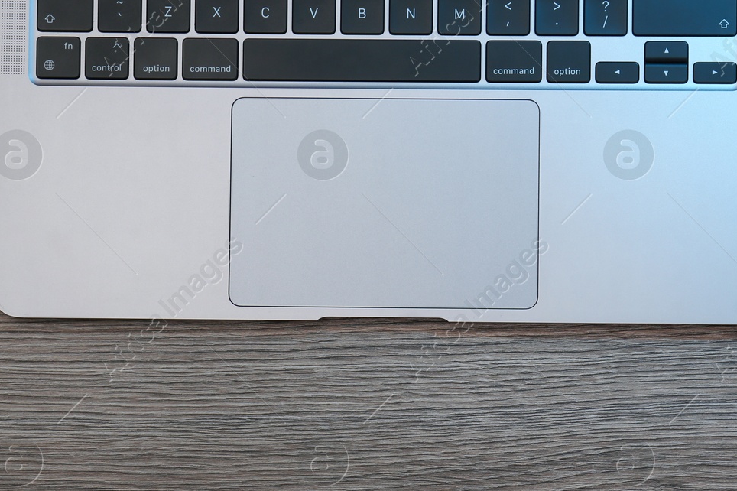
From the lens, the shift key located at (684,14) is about 14.2 inches away.
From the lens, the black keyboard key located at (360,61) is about 14.2 inches away.
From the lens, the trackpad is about 14.1 inches away.
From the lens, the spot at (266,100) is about 14.2 inches away.
